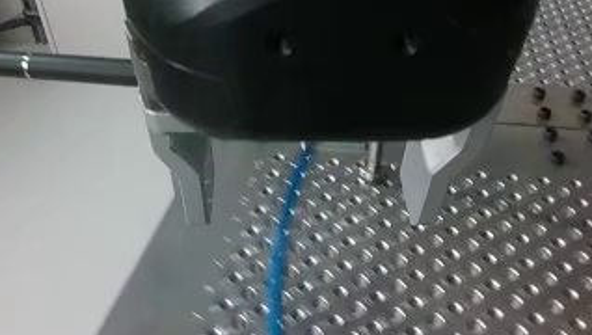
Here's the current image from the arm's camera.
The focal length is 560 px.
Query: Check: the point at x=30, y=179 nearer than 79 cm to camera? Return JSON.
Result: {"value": false}
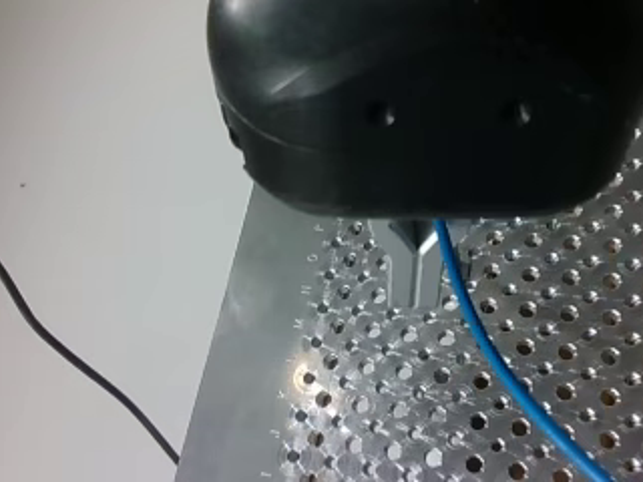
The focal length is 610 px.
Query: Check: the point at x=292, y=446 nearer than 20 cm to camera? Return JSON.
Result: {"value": false}
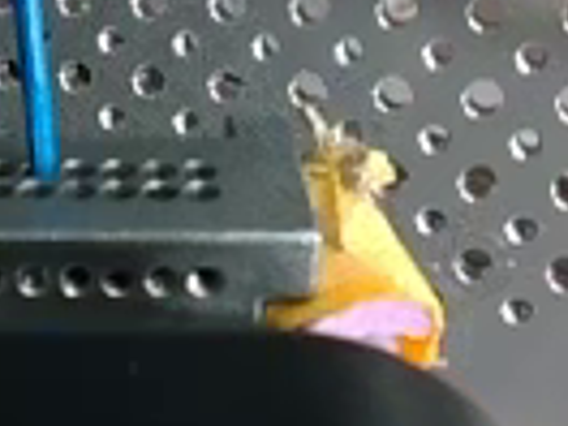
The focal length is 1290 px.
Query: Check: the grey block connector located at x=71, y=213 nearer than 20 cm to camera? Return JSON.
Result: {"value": true}
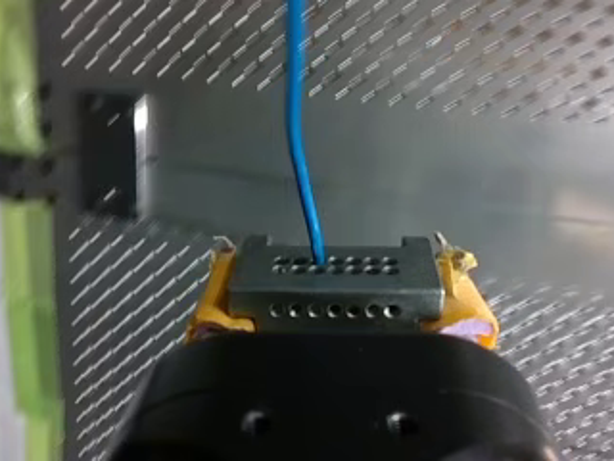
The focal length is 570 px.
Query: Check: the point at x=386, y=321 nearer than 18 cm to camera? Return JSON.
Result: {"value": true}
